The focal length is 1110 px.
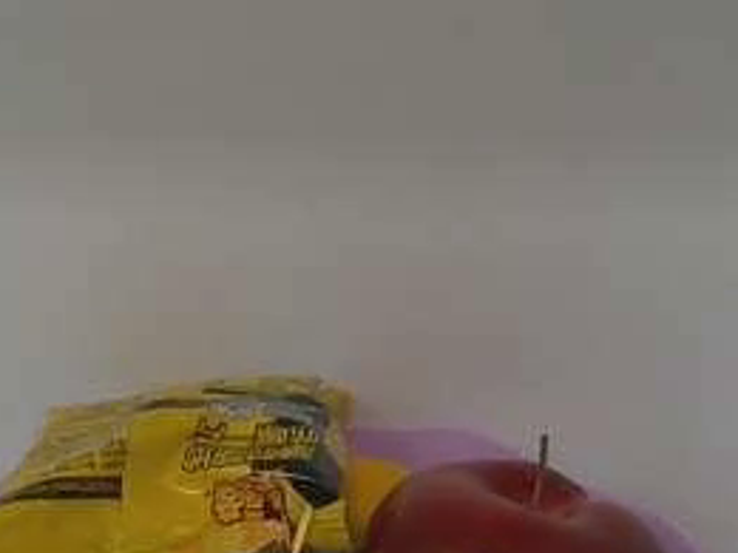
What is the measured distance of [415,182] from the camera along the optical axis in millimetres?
361

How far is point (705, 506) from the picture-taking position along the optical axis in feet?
1.255

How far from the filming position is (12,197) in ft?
1.239

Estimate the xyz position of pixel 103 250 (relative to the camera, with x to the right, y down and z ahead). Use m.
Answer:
(-0.093, -0.009, 0.381)

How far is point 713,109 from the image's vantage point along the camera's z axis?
13.48 inches

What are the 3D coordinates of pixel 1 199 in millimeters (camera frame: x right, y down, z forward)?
(-128, -27, 379)

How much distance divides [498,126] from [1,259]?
0.178 m

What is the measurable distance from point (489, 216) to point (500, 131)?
0.090ft

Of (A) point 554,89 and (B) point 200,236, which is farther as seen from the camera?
(B) point 200,236

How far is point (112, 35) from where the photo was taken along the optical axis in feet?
1.167

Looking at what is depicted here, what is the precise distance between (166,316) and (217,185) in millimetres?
52

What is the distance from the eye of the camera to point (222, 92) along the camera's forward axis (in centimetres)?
35.9

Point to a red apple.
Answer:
(529,545)

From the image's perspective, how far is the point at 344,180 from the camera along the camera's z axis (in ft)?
1.195

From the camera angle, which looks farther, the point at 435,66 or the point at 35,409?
the point at 35,409

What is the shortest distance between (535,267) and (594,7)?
8.2cm

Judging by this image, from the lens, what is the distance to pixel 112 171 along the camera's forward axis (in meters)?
0.372

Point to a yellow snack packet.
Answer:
(168,486)
